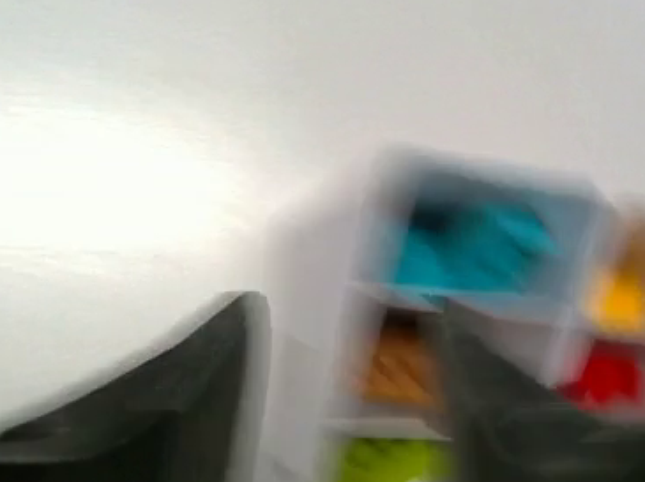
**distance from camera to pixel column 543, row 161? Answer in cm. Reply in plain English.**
From where the picture was taken, pixel column 543, row 161 is about 43.1 centimeters away.

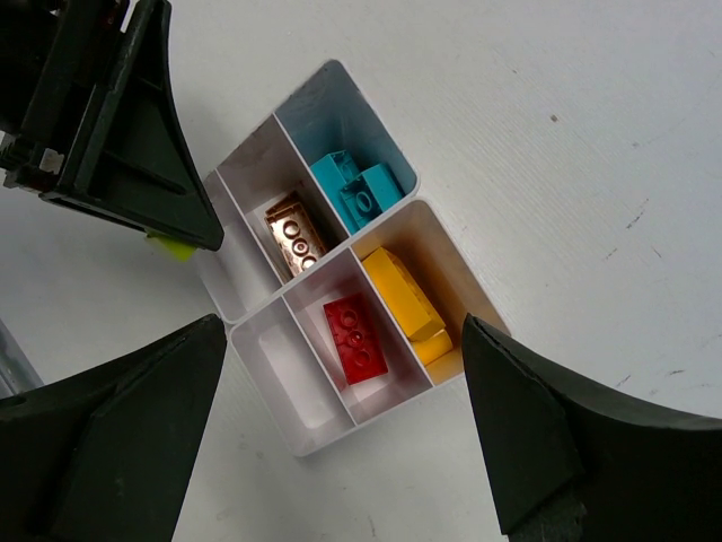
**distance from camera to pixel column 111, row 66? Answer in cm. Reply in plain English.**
From where the picture was taken, pixel column 111, row 66 is about 19.5 centimeters away.

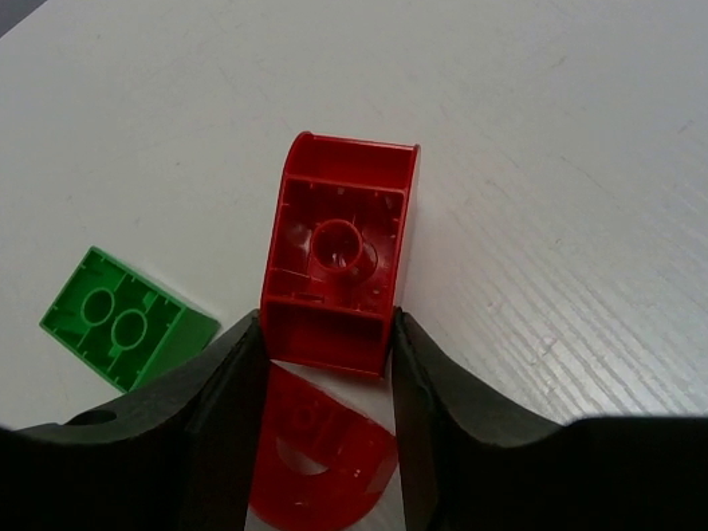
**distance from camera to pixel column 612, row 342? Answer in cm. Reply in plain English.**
From where the picture was taken, pixel column 612, row 342 is about 14.1 centimeters away.

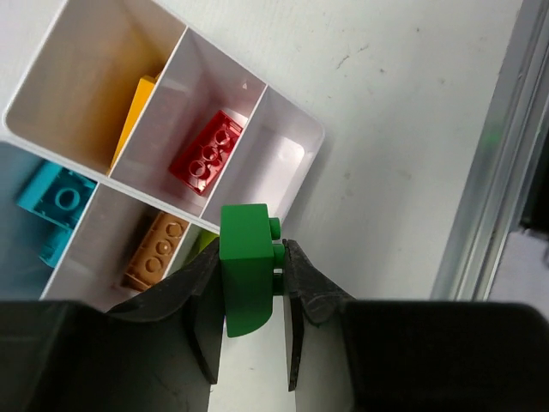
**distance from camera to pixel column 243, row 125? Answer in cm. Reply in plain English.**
From where the picture was taken, pixel column 243, row 125 is about 29.1 centimeters away.

